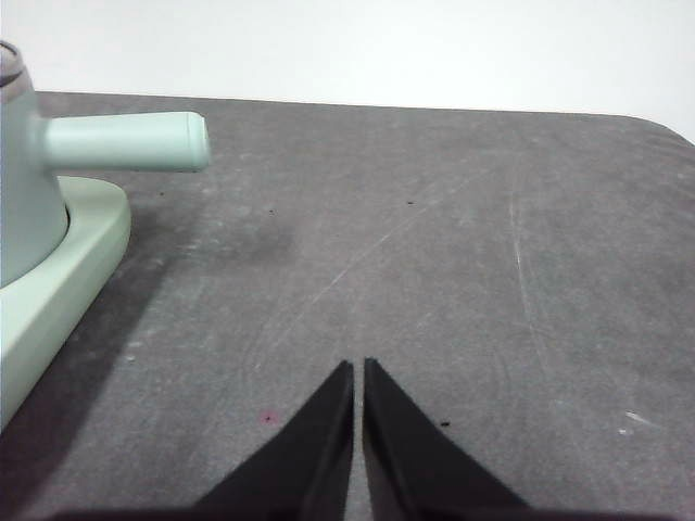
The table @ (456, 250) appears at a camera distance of 15.2 in.
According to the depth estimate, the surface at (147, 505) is 8.2 in from the camera.
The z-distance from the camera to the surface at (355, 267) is 14.2 in.
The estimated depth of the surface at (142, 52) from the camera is 25.4 in.
